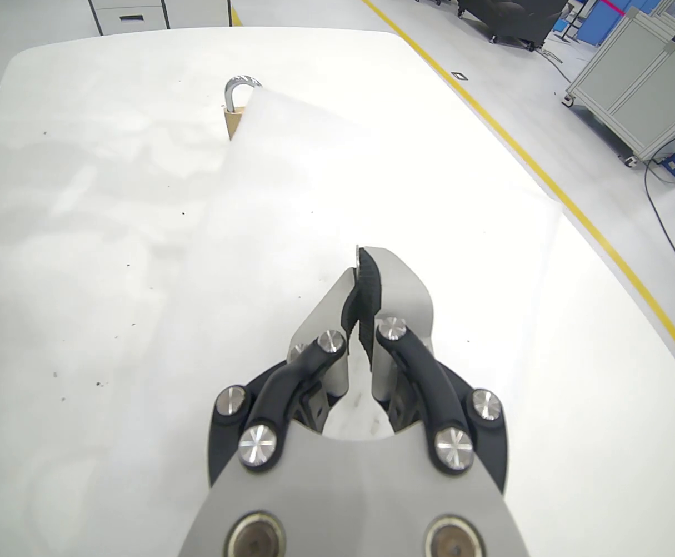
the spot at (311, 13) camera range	203.0 cm
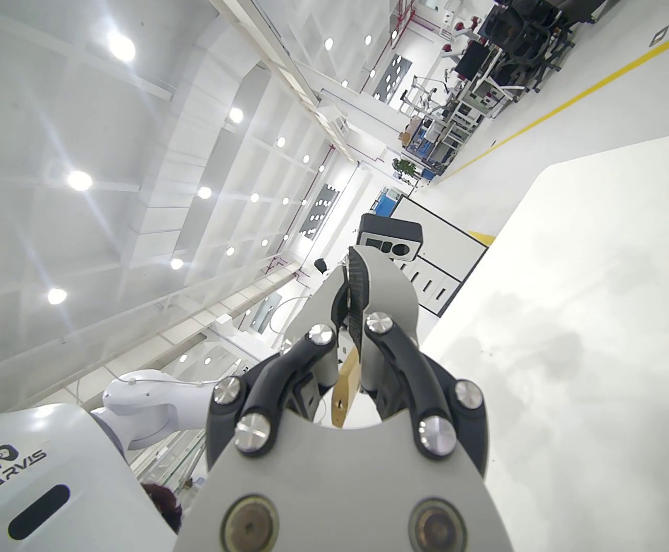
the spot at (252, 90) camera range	385.0 cm
